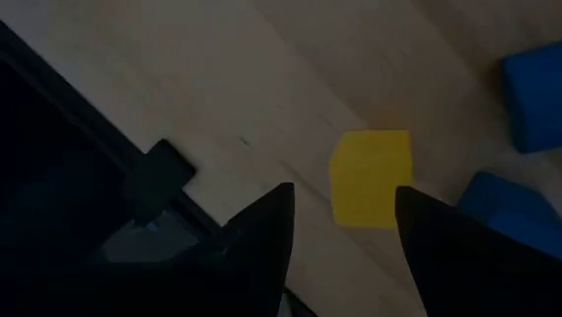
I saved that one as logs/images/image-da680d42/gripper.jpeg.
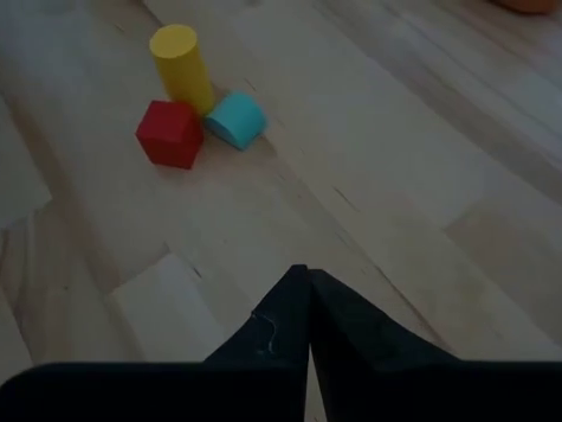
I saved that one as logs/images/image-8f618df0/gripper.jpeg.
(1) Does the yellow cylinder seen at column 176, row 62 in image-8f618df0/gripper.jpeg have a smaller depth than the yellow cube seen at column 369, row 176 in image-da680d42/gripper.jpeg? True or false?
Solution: False.
